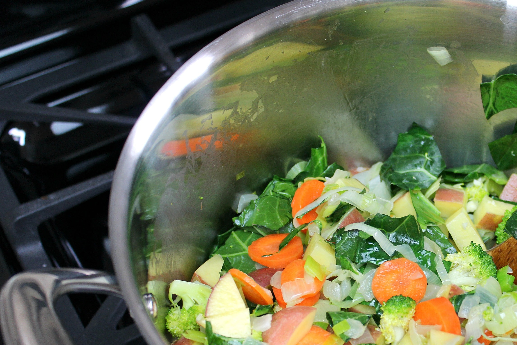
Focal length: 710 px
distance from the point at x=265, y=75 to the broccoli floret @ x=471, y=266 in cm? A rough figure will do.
around 14 cm
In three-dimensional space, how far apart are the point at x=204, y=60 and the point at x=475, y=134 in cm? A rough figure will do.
around 16 cm
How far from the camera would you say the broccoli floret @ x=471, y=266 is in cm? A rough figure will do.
around 35 cm
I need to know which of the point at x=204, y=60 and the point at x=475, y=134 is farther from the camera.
the point at x=475, y=134
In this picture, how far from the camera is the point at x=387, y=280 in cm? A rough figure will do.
around 33 cm
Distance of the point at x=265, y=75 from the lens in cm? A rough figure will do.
around 35 cm
